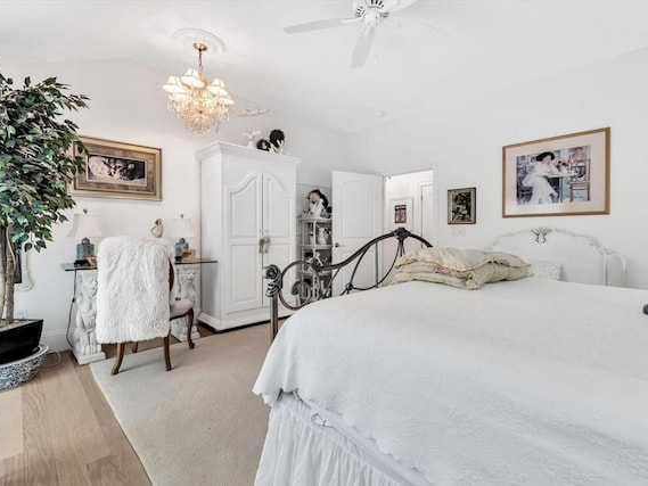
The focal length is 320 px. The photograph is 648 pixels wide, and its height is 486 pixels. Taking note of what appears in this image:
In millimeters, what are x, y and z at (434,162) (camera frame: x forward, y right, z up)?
(4107, 1425, 1037)

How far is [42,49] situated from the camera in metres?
2.89

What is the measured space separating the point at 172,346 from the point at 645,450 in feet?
11.2

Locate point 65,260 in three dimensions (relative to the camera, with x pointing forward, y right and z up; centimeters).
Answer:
(320, -245, -16)

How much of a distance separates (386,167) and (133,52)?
3.23m

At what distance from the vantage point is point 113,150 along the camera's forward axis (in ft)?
11.2

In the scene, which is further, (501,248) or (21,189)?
(501,248)

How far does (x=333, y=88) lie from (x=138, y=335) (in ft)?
10.4

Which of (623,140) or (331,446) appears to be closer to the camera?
(331,446)

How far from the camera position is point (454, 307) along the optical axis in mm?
1203

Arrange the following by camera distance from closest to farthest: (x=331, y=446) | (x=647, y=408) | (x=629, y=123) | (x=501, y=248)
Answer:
(x=647, y=408)
(x=331, y=446)
(x=629, y=123)
(x=501, y=248)

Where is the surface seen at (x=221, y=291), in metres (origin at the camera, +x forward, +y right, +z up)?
(3.60, -1.11, -0.54)

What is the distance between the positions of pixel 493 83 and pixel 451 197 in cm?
129

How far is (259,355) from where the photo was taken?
292 centimetres

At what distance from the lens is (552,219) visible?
314 cm

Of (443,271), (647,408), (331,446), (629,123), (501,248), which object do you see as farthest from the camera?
(501,248)

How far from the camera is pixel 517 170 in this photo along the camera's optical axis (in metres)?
3.37

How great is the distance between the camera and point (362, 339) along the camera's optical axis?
981mm

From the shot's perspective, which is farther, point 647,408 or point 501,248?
point 501,248

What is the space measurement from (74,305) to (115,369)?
1.12 meters

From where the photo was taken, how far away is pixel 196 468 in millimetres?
1569

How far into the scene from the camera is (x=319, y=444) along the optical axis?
112 centimetres

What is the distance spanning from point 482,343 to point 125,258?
2.51m
